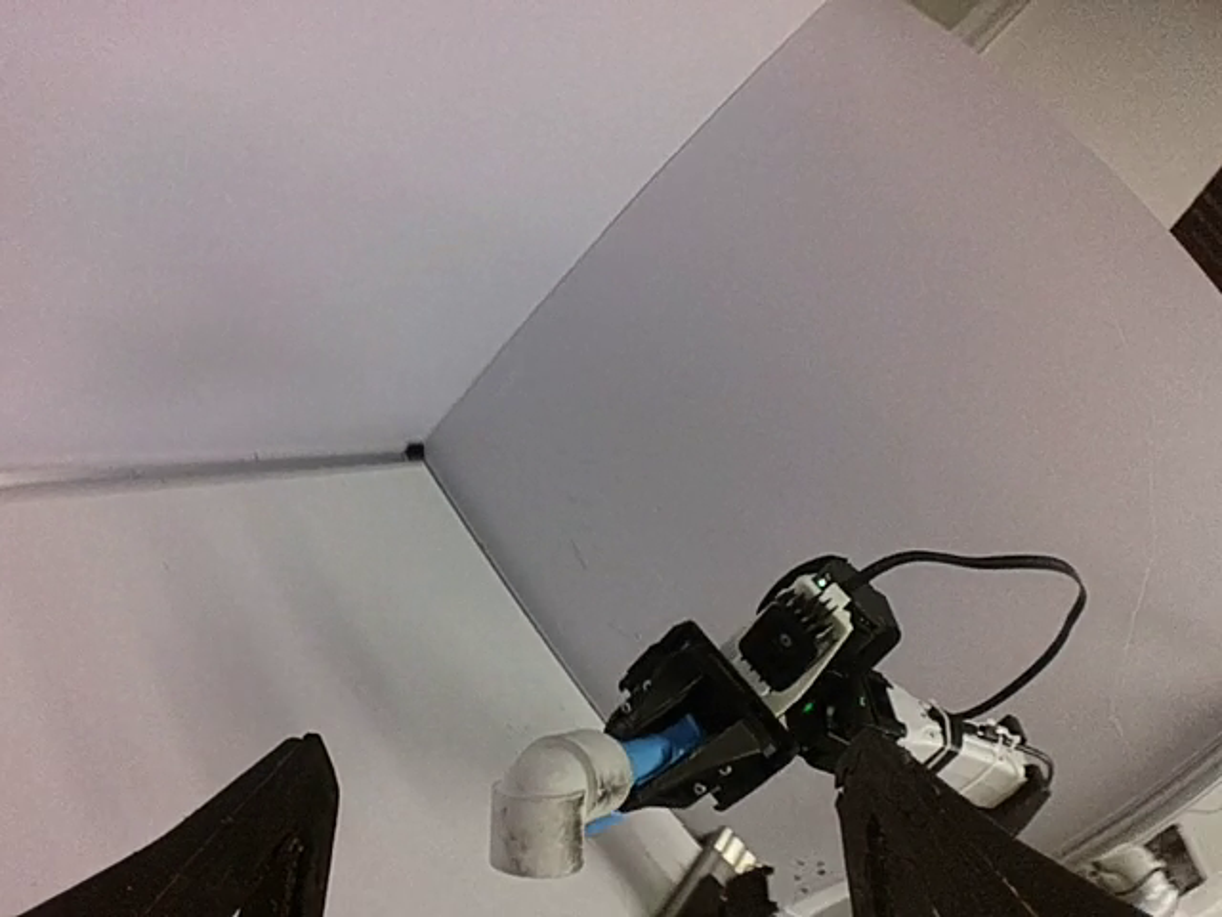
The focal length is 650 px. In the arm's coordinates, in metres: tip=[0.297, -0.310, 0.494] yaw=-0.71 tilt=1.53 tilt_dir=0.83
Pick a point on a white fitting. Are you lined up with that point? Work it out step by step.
White fitting: pixel (569, 778)
Going straight down, the gripper lands: below the picture
Error right in the picture ≈ 0.071 m
Error up in the picture ≈ 0.070 m
Picture right, in the arm's axes = (cos(yaw), sin(yaw)) = (cos(-0.71), sin(-0.71)) = (0.758, -0.652)
Picture up, in the arm's axes = (-sin(yaw), cos(yaw)) = (0.652, 0.758)
Move = error right × picture right + error up × picture up = 0.071 × (0.758, -0.652) + 0.070 × (0.652, 0.758) = (0.099, 0.007) m
New position = tip + move = (0.297, -0.310) + (0.099, 0.007) = (0.396, -0.303) m
Length of the move = √(0.099² + 0.007²) = 0.099 m
Lined up (within 0.02 m)? 0.099 ≥ 0.02, so no
